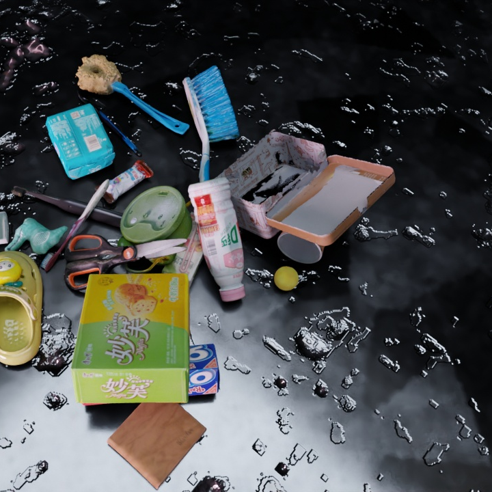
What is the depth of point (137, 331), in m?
0.88
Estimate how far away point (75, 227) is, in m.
1.05
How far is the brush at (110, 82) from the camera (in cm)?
119.9
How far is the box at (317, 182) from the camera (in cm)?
102.3
